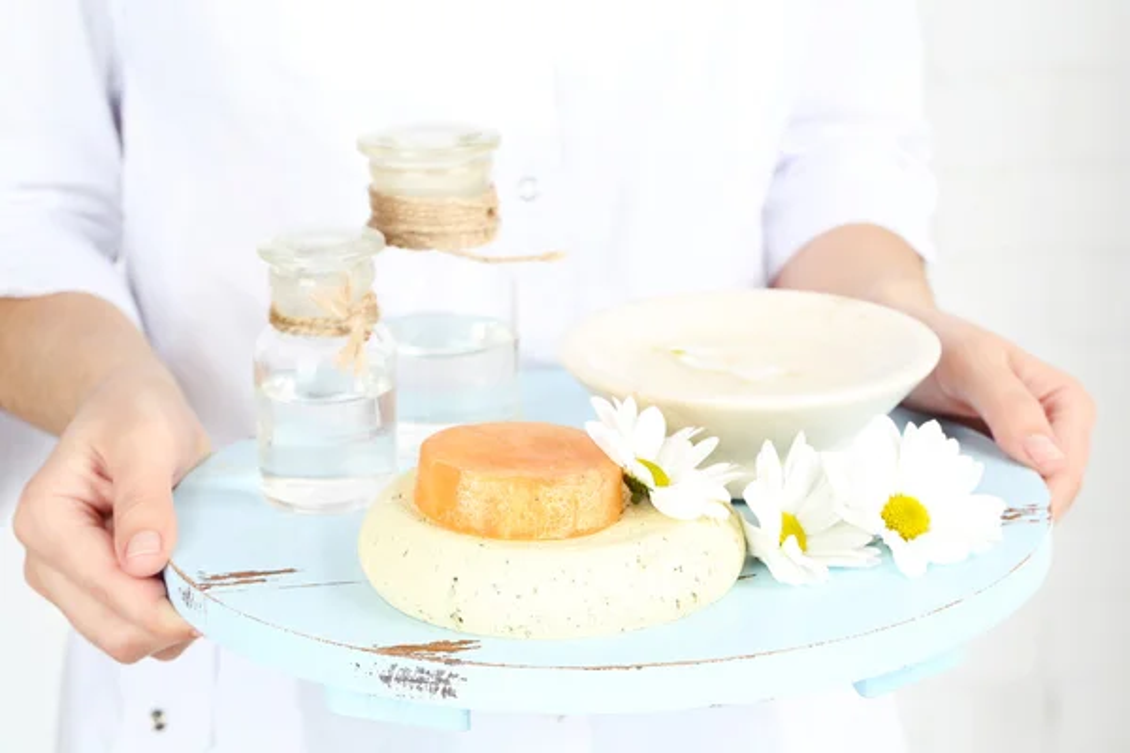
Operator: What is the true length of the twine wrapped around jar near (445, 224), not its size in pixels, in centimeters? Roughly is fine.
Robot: Approx. 8 centimeters
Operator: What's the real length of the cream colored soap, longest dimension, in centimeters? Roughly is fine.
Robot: Approx. 14 centimeters
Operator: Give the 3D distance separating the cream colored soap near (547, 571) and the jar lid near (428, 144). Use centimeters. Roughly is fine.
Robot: Approx. 22 centimeters
